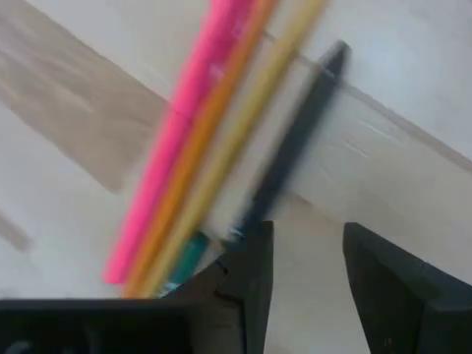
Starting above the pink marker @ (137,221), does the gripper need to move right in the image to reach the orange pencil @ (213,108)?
Yes
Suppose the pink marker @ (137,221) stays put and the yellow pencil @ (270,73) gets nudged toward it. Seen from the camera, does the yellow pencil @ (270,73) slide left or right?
Left
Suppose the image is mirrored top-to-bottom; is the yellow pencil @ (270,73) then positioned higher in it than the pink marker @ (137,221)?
No
